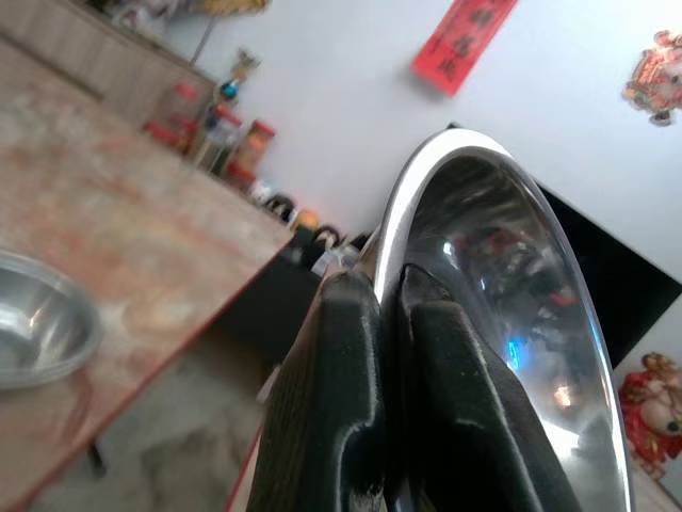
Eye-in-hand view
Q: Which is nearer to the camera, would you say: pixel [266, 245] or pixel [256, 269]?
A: Pixel [256, 269].
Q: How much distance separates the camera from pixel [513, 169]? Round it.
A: 6 inches.
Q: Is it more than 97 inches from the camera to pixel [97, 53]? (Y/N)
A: N.
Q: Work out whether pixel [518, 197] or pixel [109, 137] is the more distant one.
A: Pixel [109, 137].
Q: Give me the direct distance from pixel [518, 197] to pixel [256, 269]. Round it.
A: 22 inches.
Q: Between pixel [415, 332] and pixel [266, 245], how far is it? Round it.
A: 31 inches.
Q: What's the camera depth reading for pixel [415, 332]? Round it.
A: 3 inches.
